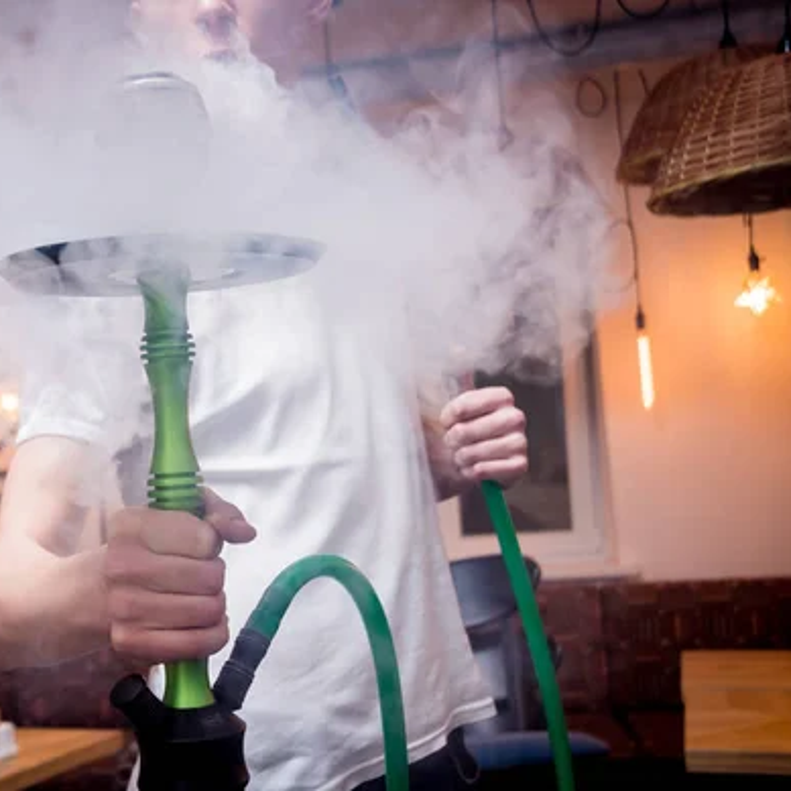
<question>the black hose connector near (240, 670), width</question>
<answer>2.1cm</answer>
